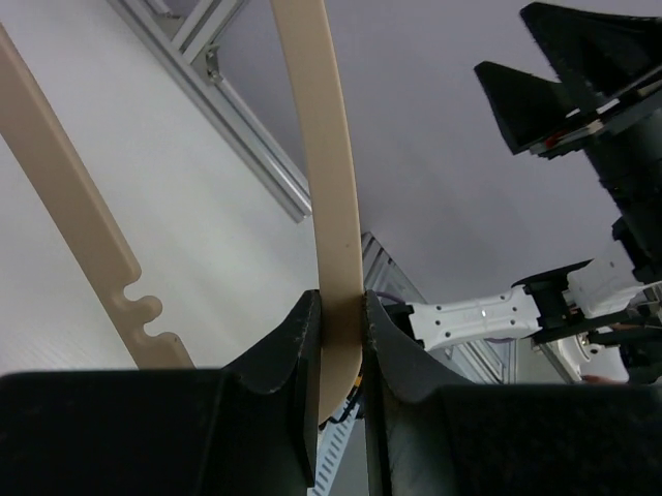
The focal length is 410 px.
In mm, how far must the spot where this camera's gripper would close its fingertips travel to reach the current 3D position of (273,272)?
448

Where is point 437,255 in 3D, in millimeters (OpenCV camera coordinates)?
(199, 14, 801)

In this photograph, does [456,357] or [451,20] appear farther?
[456,357]

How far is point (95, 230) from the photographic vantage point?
127 mm

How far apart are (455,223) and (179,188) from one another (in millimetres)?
483

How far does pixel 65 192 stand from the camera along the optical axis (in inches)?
4.82

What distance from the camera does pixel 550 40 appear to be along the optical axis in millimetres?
248

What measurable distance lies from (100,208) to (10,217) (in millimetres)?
333

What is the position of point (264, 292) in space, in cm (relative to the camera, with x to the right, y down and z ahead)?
(-9.9, 6.1, 55.8)

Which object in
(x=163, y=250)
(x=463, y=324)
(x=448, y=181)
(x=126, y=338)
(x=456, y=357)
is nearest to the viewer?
(x=126, y=338)

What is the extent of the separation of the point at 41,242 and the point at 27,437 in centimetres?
43.3

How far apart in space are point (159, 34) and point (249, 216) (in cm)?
28.8

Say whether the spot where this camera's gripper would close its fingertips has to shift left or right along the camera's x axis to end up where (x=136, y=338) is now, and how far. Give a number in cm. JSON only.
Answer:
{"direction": "left", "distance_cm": 7.1}

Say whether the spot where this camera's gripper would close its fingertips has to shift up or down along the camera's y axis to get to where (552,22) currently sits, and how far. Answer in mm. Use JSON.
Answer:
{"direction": "up", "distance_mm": 159}

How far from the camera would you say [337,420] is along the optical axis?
0.556 m

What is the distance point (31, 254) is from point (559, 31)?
459 mm

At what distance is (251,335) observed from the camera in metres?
0.514

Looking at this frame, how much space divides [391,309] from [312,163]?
16.00 inches

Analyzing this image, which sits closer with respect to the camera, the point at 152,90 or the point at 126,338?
the point at 126,338

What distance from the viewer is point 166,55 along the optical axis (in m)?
0.587

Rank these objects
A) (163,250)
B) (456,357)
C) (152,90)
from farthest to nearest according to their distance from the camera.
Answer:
(456,357), (152,90), (163,250)

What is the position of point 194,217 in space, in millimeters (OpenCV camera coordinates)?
(-184, -41, 524)

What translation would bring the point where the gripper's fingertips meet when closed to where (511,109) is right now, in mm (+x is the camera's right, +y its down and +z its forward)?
(148, -138, 191)

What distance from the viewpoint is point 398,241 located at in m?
0.812

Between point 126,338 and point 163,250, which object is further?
point 163,250

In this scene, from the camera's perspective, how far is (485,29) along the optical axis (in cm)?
56.7

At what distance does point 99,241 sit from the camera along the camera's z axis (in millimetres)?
128
